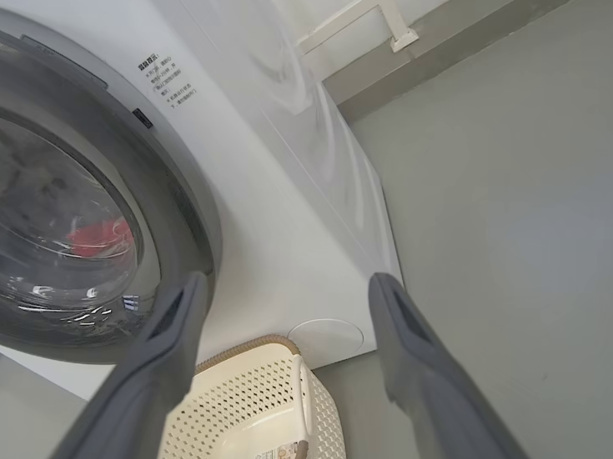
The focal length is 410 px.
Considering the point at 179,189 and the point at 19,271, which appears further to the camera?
the point at 19,271

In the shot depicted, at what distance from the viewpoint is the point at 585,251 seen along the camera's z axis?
0.514 m

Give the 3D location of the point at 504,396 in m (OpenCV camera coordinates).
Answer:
(0.210, 0.179, 0.456)

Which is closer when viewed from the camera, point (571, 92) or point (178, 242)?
point (178, 242)

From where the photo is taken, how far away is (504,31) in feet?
2.999

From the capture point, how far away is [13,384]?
1.204 metres

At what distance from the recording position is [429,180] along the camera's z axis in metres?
0.755

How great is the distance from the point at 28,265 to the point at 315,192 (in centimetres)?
40.8

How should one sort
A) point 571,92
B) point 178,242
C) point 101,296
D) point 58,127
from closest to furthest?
point 58,127 → point 178,242 → point 101,296 → point 571,92

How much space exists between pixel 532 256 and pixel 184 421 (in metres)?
0.530

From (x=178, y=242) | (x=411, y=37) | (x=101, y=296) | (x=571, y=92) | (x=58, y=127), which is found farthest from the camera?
(x=411, y=37)

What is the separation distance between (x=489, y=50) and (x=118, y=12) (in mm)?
891

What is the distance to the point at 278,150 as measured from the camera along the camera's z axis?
381 mm

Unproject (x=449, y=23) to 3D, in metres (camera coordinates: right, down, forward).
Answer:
(0.338, -0.491, 0.975)

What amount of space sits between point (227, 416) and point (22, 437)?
2.415 feet

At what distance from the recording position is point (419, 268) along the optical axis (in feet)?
2.082

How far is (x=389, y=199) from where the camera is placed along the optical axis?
78.3 centimetres

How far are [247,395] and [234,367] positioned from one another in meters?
0.059

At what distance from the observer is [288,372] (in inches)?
22.15

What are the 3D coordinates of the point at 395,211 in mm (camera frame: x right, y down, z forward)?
(159, -34, 751)

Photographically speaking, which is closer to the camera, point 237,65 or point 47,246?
point 237,65

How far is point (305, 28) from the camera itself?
3.279ft

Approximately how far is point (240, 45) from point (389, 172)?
51.0 centimetres
